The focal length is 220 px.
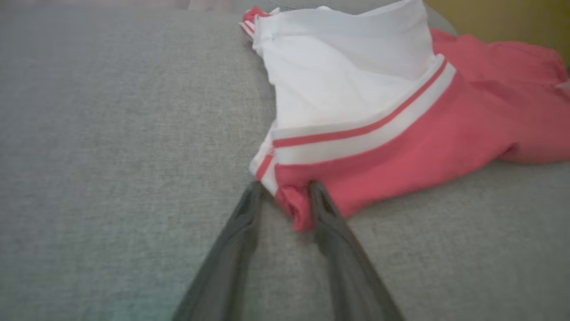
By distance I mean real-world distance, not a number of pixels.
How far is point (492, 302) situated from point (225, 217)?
0.122 metres

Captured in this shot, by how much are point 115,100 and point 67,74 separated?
45 millimetres

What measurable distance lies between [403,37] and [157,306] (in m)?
0.204

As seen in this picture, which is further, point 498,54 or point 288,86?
point 498,54

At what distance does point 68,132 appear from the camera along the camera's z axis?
0.334ft

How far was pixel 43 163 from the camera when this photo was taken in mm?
90

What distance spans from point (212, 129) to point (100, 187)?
0.183 ft

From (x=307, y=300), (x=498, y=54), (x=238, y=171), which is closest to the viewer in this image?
(x=307, y=300)

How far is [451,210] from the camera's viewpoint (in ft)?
0.365

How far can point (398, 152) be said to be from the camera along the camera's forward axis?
0.388 ft

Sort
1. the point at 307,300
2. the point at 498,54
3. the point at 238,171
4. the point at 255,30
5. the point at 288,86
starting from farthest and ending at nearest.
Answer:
the point at 498,54 > the point at 255,30 > the point at 288,86 > the point at 238,171 > the point at 307,300

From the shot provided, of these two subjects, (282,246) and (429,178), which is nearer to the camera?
(282,246)

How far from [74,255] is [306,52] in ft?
0.533

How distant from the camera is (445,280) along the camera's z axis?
9.1 cm

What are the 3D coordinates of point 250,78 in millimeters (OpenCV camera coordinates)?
(-23, -63, 149)

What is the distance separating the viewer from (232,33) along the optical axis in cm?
19.1

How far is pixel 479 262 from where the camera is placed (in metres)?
0.098

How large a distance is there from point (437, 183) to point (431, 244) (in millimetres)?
34

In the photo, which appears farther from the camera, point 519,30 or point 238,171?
point 519,30

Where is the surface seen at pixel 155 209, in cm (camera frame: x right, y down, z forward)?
(-5.3, 1.6, 8.7)

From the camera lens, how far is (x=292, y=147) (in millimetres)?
99

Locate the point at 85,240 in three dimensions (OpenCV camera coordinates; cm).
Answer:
(-7.3, 2.6, 7.7)

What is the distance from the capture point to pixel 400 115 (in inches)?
5.00
